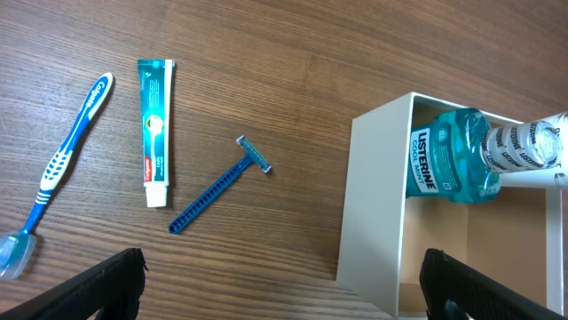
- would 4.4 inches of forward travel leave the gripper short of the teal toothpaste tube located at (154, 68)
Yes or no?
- yes
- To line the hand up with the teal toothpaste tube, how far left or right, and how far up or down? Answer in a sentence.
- I'd say 5 inches left and 1 inch up.
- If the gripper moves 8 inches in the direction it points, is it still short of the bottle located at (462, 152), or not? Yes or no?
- no
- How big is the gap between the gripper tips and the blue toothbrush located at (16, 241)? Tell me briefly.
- 10 inches from the fingertips.
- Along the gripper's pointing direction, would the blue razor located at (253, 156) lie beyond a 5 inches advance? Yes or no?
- yes
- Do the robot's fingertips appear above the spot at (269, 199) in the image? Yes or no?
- No.
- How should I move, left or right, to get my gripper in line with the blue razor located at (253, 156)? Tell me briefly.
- My answer: left.
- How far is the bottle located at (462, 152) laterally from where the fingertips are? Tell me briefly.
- About 5 inches right, I think.
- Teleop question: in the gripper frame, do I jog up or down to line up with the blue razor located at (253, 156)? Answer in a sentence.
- Move down.
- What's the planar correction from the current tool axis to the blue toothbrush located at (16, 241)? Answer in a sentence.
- You'd move 8 inches left and 3 inches down.
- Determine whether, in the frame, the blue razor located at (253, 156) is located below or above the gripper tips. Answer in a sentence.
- The blue razor located at (253, 156) appears above the gripper tips in the frame.
